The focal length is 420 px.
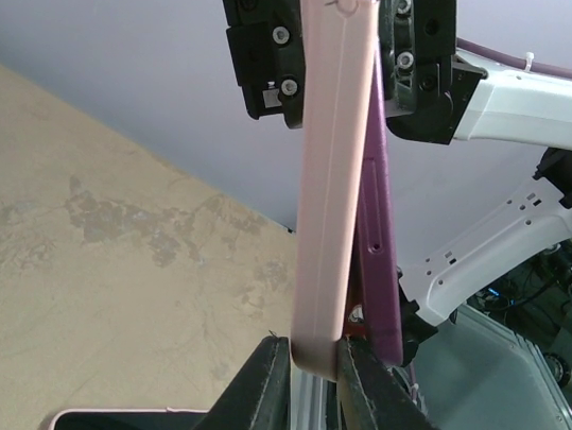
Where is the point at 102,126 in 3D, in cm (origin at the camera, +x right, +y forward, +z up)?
(-29.3, 67.4, 14.1)

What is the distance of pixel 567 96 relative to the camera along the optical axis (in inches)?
12.19

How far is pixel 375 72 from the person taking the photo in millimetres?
79

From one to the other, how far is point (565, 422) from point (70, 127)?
99.6cm

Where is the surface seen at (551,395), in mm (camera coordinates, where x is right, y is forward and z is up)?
(527, 792, -359)

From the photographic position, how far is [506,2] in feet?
1.935

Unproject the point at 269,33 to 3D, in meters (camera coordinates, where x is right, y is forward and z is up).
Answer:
(-0.008, 0.187, 0.082)

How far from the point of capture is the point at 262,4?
0.175m

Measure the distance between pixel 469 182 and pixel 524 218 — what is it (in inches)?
13.76

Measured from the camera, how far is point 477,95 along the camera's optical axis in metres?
0.287

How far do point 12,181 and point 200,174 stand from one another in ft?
1.072

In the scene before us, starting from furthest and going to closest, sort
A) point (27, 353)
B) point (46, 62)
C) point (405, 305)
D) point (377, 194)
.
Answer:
point (46, 62), point (405, 305), point (27, 353), point (377, 194)

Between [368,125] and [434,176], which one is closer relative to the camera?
[368,125]

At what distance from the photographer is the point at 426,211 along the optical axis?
0.784 metres

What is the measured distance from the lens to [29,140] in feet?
1.838

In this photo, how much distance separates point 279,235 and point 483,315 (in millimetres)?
539

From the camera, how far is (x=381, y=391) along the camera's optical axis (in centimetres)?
6.5

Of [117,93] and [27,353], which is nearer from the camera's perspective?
[27,353]

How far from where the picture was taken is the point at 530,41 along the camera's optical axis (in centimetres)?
61.1

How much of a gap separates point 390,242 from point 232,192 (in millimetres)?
709

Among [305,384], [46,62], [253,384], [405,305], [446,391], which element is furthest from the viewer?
[46,62]

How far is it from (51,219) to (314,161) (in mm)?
486

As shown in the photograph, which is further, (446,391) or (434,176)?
(434,176)
